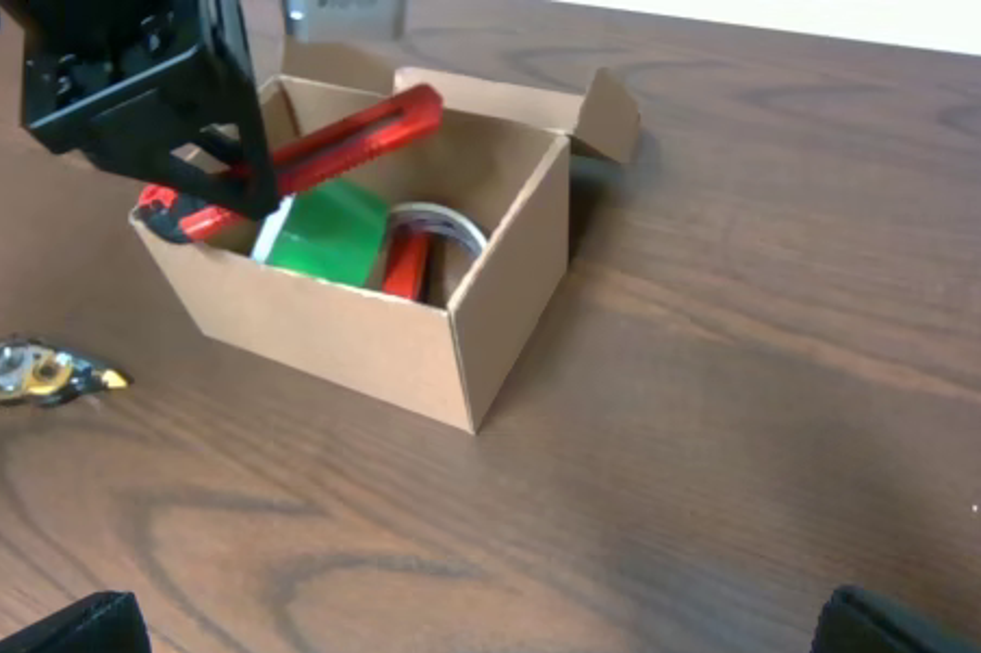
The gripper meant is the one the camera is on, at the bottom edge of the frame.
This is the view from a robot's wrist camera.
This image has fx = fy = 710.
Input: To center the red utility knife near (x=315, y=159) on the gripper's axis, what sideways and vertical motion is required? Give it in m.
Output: left by 0.071 m, up by 0.035 m
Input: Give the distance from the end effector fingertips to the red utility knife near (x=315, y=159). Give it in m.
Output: ~0.257 m
